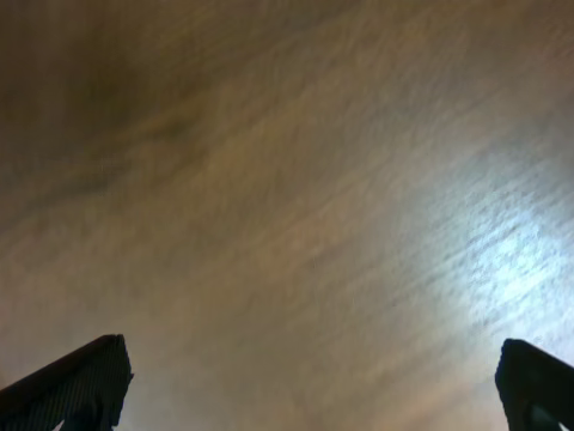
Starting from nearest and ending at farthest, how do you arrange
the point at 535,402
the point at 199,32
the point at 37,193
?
the point at 535,402, the point at 199,32, the point at 37,193

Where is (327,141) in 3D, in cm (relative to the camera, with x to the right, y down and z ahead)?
(2.2, -3.9, 20.7)

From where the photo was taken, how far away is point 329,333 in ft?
0.769

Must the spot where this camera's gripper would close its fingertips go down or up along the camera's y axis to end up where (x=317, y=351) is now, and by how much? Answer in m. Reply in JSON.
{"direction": "down", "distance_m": 0.049}

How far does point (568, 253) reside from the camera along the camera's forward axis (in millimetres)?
222

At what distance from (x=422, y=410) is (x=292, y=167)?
7.11 inches

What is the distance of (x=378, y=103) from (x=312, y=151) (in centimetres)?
4.3

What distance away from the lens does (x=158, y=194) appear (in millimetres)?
214

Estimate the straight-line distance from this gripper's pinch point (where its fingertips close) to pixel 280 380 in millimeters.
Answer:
163

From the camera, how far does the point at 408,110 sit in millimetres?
203

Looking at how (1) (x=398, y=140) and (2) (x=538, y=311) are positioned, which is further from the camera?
(2) (x=538, y=311)

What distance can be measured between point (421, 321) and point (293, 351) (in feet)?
0.264

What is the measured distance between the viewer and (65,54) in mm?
197

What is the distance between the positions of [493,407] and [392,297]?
0.110 m

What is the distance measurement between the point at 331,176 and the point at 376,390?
0.141 m

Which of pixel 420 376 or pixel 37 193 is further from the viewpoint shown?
pixel 420 376

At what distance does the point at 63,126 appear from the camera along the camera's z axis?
20.5 cm

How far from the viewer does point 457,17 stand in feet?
0.626

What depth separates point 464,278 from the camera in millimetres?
226

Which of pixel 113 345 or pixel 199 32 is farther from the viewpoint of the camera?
pixel 199 32

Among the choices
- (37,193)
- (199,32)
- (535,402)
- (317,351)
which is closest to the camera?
(535,402)

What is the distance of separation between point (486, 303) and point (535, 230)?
5.2cm

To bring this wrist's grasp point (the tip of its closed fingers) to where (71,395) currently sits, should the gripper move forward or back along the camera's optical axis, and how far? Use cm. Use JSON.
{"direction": "back", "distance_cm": 1.8}

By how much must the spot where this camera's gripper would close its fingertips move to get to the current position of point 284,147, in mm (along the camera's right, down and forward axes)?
(-7, -71, 113)

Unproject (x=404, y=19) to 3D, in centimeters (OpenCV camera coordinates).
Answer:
(6.0, -9.9, 19.1)

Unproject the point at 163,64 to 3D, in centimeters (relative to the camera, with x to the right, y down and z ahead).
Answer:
(-6.2, -7.6, 19.8)

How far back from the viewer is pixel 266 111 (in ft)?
0.667
